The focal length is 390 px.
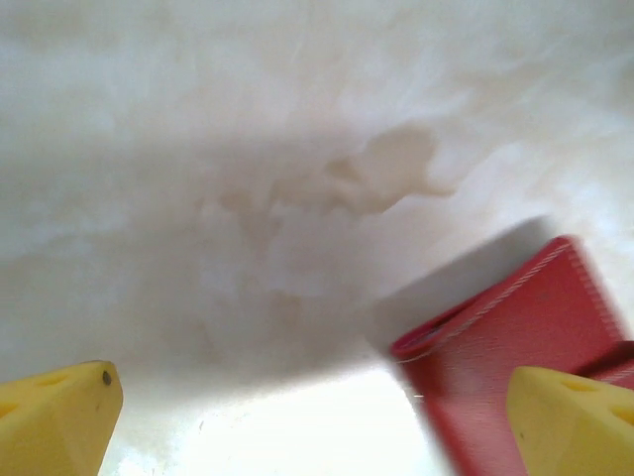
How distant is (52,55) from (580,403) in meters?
0.16

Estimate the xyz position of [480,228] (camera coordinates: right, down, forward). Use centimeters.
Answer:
(6.1, -0.5, 13.9)

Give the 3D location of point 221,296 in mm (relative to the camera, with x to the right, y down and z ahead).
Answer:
(-28, 17, 124)

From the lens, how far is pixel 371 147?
132 mm

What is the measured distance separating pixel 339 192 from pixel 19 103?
10.0cm

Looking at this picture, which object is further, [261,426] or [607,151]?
[607,151]

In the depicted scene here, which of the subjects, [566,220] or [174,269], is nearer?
[174,269]

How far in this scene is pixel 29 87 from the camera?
0.372 feet

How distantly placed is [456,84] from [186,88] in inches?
3.61

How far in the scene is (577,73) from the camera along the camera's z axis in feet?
0.48

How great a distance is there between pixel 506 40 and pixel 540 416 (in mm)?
127

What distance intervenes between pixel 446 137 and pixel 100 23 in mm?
117

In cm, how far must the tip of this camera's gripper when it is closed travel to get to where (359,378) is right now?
4.3

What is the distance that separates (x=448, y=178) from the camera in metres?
0.14

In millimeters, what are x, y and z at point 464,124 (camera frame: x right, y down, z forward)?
(54, -41, 138)

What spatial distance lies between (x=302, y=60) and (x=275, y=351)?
0.10 m

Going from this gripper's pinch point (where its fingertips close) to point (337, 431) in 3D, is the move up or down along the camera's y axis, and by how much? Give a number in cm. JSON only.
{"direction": "down", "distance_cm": 3.0}

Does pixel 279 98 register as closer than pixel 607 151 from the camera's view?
Yes

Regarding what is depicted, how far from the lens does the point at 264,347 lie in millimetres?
127

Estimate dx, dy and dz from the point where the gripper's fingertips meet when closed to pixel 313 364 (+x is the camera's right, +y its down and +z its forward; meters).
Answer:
(0.000, 0.007, 0.036)

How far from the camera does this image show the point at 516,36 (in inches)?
5.53

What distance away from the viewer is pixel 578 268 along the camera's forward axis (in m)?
0.13

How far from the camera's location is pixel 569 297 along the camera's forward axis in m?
0.13

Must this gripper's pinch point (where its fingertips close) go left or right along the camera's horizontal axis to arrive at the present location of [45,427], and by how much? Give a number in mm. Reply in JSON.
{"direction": "left", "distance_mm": 49}

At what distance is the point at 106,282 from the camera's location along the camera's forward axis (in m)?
0.12
